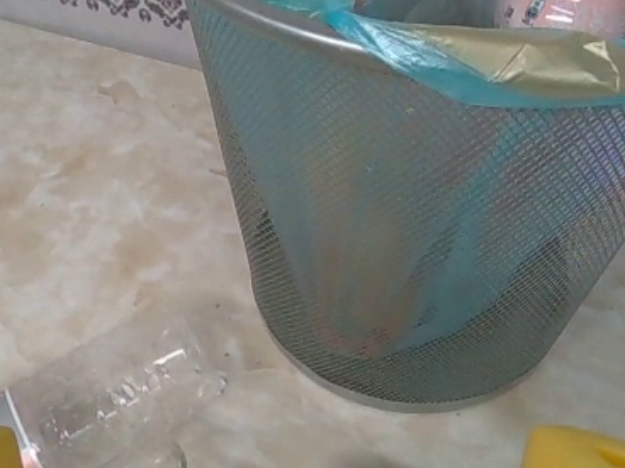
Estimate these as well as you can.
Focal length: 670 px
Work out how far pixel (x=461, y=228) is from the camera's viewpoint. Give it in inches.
About 10.3in.

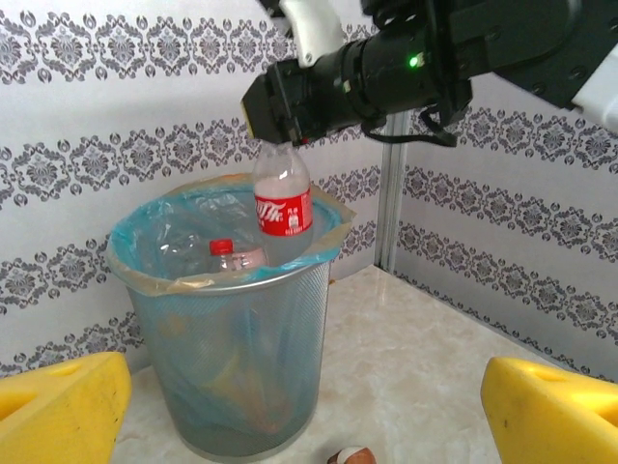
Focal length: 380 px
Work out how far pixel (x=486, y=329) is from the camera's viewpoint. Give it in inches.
About 27.4in.

